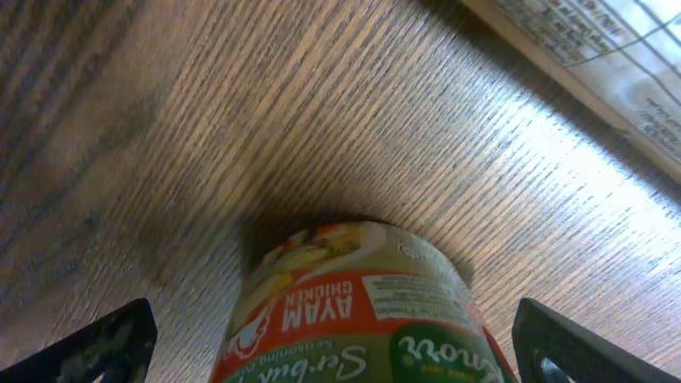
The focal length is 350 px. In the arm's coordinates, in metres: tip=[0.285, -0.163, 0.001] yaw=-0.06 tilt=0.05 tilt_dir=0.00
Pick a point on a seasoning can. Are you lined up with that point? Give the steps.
Seasoning can: pixel (362, 310)
Spot straight below the gripper: (335, 288)
Error right in the picture ≈ 0.003 m
Error up in the picture ≈ 0.026 m, ignoring height (the point only appears below the landing spot because of the viewpoint)
Picture right, in the arm's axes = (cos(yaw), sin(yaw)) = (cos(-0.06), sin(-0.06)) = (0.998, -0.060)
Picture up, in the arm's axes = (-sin(yaw), cos(yaw)) = (0.060, 0.998)
Move = error right · picture right + error up · picture up = 0.003 · (0.998, -0.060) + 0.026 · (0.060, 0.998) = (0.005, 0.026) m
Target = tip + move = (0.285, -0.163) + (0.005, 0.026) = (0.290, -0.137) m
Length of the move = √(0.005² + 0.026²) = 0.026 m
Lined up (within 0.02 m)? 0.026 ≥ 0.02, so no
